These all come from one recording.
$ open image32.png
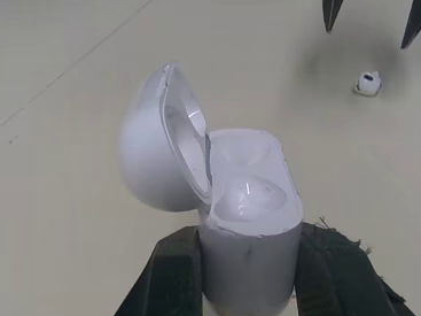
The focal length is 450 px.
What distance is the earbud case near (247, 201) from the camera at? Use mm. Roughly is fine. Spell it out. Eighty-six millimetres.
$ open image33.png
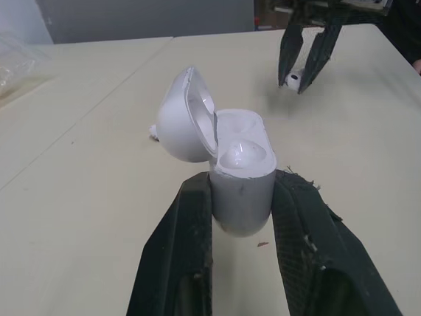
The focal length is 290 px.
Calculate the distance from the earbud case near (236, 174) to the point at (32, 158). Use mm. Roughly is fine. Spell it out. Two hundred eighty-eight millimetres.
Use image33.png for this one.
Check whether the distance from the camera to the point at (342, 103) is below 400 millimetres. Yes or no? Yes.
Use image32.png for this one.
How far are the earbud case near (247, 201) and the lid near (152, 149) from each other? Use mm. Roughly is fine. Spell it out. Twenty millimetres.
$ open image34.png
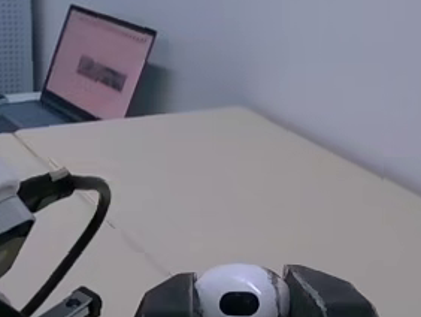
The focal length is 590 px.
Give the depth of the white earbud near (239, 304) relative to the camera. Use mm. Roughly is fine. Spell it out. Ninety-three millimetres.
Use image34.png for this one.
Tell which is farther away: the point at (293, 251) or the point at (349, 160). The point at (349, 160).
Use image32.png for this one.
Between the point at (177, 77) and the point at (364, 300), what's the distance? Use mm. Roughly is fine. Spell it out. Sixty-one millimetres.
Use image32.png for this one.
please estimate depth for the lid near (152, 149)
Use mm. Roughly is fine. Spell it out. Eighty-four millimetres.
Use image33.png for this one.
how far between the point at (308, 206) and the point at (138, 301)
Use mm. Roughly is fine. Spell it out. Forty-four millimetres.
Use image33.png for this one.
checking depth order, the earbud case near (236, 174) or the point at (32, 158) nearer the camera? The earbud case near (236, 174).
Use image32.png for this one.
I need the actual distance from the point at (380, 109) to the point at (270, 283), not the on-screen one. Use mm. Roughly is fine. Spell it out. Two hundred thirty-eight millimetres.
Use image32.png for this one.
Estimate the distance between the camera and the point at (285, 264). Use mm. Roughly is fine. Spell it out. Eighty-four millimetres.
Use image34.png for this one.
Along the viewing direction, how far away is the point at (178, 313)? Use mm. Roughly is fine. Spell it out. Seventy-nine millimetres.
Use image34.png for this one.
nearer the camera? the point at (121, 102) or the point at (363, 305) The point at (363, 305).
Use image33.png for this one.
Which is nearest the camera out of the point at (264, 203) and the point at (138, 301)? The point at (138, 301).
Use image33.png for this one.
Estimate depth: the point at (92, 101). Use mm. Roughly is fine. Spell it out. Three hundred ninety-five millimetres.
